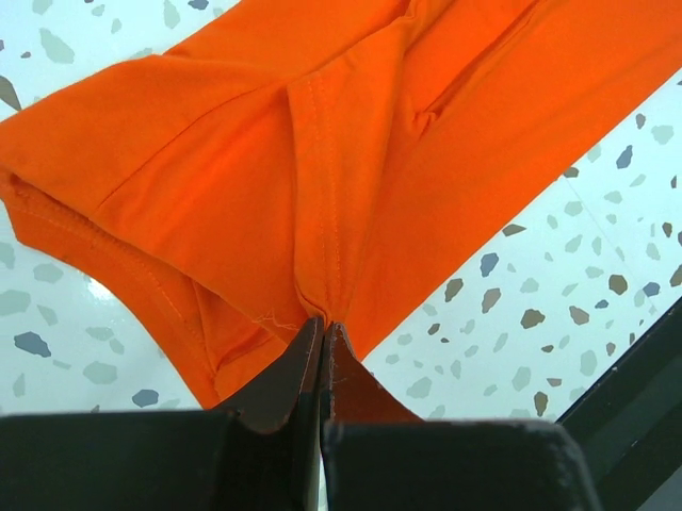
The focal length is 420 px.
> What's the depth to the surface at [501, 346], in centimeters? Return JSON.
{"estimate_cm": 31.0}
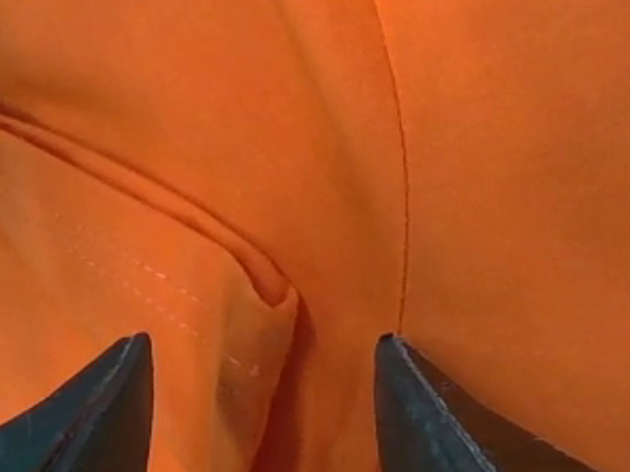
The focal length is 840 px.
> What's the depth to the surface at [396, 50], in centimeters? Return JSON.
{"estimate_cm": 15.5}
